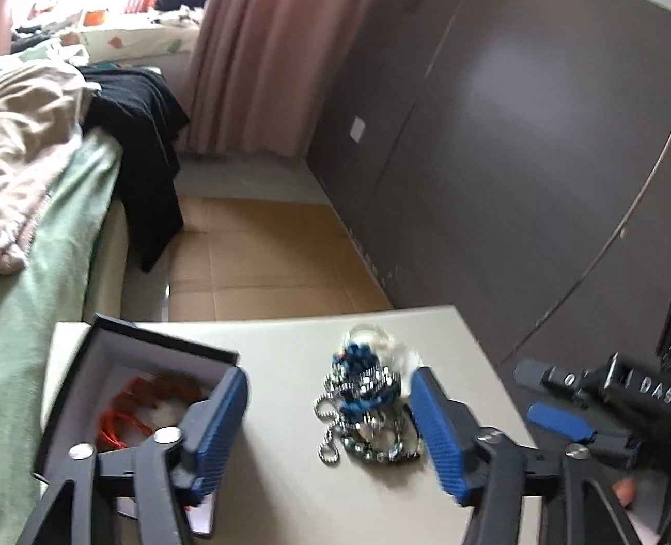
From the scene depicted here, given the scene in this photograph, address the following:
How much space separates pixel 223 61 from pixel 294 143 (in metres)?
0.57

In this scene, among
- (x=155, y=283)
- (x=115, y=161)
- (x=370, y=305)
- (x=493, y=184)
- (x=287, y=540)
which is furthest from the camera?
(x=370, y=305)

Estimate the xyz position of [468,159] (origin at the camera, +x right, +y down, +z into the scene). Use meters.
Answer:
(0.350, -0.301, 0.750)

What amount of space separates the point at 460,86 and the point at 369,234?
0.61m

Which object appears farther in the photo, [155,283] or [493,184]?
[155,283]

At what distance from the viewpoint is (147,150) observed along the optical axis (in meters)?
0.60

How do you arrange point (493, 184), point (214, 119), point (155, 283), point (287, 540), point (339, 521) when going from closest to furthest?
point (287, 540) → point (339, 521) → point (493, 184) → point (155, 283) → point (214, 119)

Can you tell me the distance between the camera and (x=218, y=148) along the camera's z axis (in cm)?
134.7

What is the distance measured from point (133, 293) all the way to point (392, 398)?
0.78m

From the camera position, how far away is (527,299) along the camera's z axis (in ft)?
2.00

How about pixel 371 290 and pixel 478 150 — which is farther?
pixel 371 290

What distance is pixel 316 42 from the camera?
113.9 centimetres

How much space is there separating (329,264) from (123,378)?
927mm

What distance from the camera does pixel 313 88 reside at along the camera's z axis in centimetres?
130.6

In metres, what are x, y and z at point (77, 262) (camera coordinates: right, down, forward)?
(-0.311, -0.017, 0.292)

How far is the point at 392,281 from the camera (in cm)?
104.0

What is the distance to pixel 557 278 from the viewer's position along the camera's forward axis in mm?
544

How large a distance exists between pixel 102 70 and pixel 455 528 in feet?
4.25

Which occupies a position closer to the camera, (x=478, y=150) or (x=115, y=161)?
(x=115, y=161)

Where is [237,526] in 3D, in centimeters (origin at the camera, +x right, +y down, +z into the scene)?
(-6.1, 16.0, 14.7)

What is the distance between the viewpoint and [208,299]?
820mm

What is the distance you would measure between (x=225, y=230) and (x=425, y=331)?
0.89 metres

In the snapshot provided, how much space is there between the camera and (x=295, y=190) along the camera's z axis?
1.41 metres
